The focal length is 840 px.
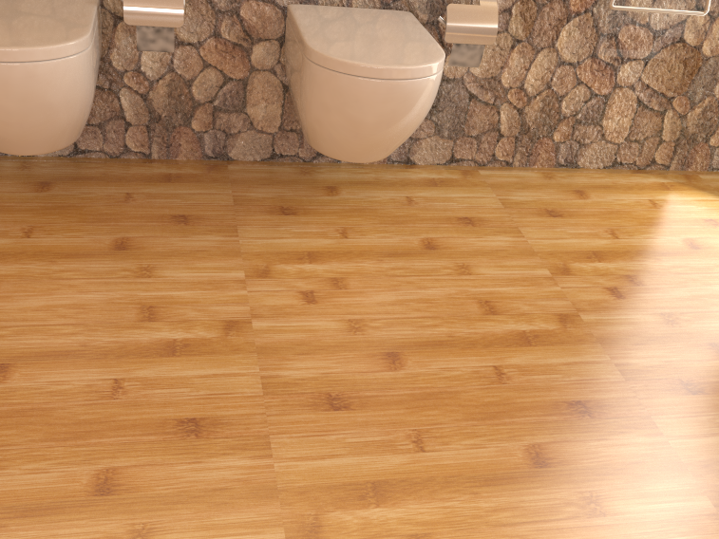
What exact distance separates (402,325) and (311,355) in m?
0.26

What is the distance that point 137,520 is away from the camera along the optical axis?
1.43 m

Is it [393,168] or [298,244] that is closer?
[298,244]

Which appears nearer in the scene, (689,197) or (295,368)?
(295,368)

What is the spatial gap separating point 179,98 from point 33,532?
1460mm

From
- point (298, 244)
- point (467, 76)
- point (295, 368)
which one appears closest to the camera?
point (295, 368)

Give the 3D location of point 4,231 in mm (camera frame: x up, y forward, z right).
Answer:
(99, 2168, -915)

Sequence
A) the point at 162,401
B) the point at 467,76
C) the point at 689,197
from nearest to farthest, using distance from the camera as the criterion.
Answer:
the point at 162,401 → the point at 467,76 → the point at 689,197

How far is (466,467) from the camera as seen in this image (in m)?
1.63

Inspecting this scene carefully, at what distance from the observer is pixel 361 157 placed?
7.61 ft

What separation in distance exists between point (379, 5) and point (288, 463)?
1.45 m

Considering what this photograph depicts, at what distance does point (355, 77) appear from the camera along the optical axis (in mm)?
2052

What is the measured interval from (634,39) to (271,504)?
6.40 ft

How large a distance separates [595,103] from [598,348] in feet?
3.52

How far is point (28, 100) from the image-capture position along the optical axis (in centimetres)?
194

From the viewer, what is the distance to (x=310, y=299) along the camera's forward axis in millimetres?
2065

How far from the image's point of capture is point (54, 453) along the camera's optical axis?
1.54 metres

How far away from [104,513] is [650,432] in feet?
3.66

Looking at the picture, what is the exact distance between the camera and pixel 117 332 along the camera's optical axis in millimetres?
1865

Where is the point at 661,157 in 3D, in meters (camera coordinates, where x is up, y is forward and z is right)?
(0.39, 2.96, 1.06)

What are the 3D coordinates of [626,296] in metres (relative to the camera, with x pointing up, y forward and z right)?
(-0.07, 2.25, 0.71)

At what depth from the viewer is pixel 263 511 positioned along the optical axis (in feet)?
4.87

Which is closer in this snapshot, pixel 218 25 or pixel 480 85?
pixel 218 25
